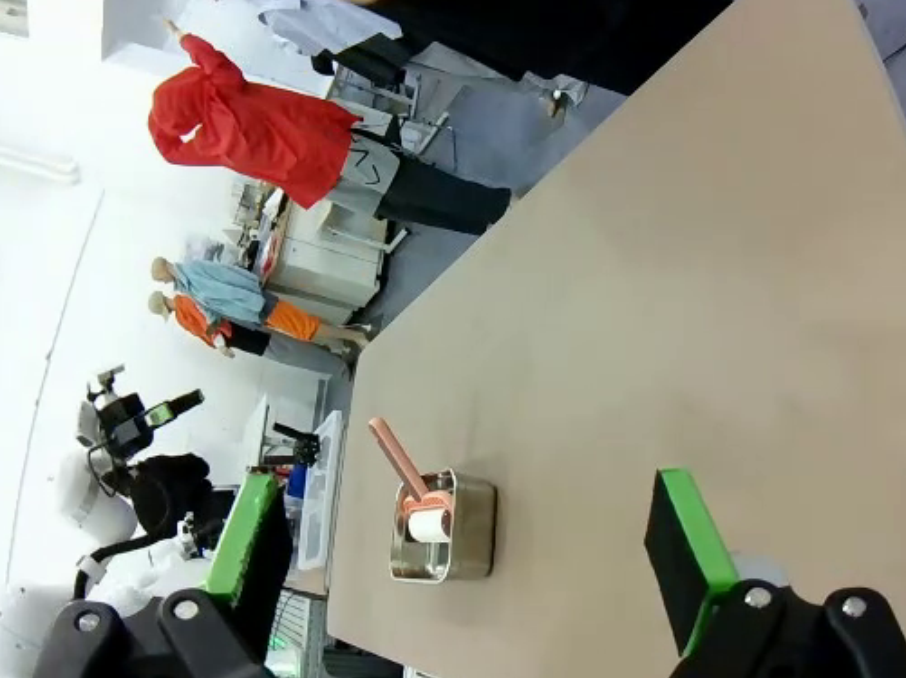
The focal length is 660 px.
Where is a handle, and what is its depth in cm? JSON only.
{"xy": [411, 478], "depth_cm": 74.1}
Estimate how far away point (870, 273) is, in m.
0.35
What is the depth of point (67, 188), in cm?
448.4
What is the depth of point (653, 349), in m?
0.53
